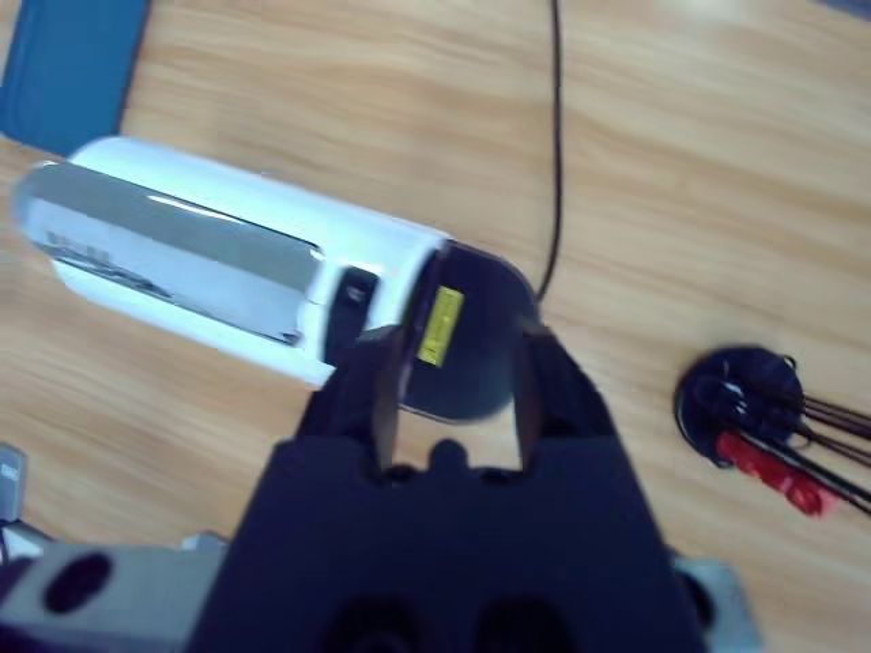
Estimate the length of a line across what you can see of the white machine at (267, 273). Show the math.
True span ≈ 26.1 cm
Edges: (13, 195), (492, 343)
Span in pixels = √((492 - 13)² + (343 - 195)²) = 501 px
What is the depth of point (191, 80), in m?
0.410
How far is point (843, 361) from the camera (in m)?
0.361
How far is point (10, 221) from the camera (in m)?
0.455
